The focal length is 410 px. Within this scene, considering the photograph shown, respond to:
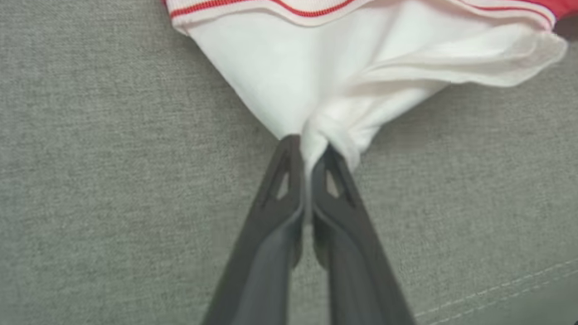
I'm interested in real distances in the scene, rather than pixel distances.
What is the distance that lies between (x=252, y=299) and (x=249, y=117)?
0.10 meters

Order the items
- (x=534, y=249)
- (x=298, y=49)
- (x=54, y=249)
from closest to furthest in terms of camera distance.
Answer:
(x=54, y=249)
(x=298, y=49)
(x=534, y=249)

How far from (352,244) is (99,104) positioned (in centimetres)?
11.0

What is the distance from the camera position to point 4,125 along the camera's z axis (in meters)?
0.13

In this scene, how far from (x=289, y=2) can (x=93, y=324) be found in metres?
0.13

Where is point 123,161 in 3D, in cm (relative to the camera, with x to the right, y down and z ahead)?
(-5.7, -0.1, 14.1)

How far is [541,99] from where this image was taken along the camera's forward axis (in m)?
0.20

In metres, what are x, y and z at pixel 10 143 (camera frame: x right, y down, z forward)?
(-0.093, -0.007, 0.133)

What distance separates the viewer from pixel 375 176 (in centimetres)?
16.4

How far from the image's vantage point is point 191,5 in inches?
5.95

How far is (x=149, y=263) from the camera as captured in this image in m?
0.14

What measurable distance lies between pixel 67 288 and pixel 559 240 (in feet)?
0.66

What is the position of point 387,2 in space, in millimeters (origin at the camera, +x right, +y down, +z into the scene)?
(42, -68, 164)

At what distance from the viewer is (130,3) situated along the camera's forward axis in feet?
0.51

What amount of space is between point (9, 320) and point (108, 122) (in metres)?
0.07

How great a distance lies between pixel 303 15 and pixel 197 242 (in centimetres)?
9.6

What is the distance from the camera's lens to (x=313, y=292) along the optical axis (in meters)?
0.15

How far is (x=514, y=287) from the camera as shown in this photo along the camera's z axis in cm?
17.5

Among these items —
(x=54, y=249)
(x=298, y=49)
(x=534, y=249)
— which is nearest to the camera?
(x=54, y=249)

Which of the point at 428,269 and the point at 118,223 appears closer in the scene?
the point at 118,223

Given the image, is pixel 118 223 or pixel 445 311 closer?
pixel 118 223

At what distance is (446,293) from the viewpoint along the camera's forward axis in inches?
6.52

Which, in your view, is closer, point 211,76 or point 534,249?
point 211,76
